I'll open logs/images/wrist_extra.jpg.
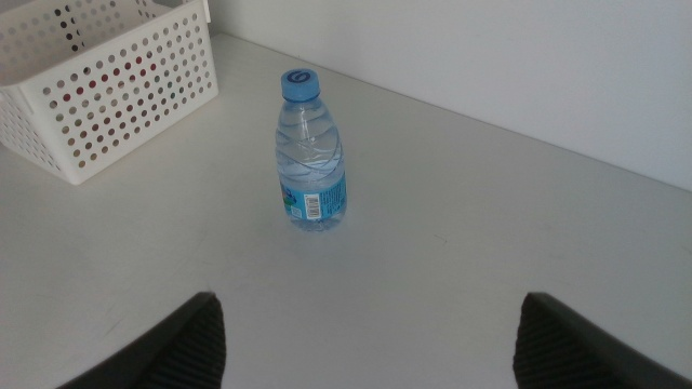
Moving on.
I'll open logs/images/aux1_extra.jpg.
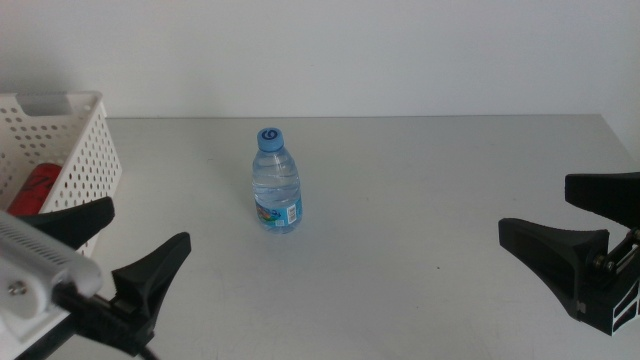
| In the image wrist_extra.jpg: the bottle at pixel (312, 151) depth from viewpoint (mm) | 432 |
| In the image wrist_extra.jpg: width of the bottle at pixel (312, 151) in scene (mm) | 61 |
